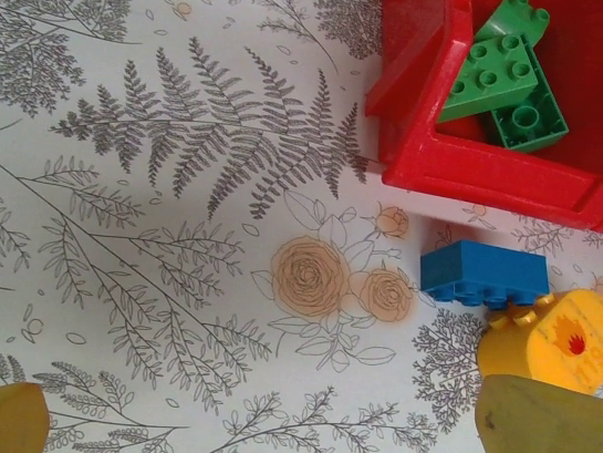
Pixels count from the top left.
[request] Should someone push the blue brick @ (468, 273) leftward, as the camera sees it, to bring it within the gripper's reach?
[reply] Yes
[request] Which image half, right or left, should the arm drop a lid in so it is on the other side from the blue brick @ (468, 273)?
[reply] Left
